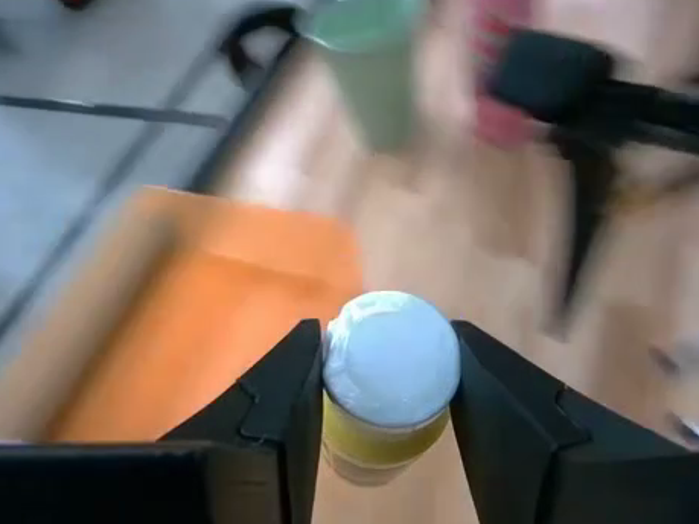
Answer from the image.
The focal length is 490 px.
closer one (the white cap near 354,369, point 395,268):
The white cap near 354,369.
closer one (point 160,256, point 230,431):
Point 230,431.
closer one (point 165,140, point 637,252):
Point 637,252.
closer one (point 259,297, point 453,482):
Point 453,482.
point 160,256 to the white cap near 354,369 dist:
33.8 centimeters.
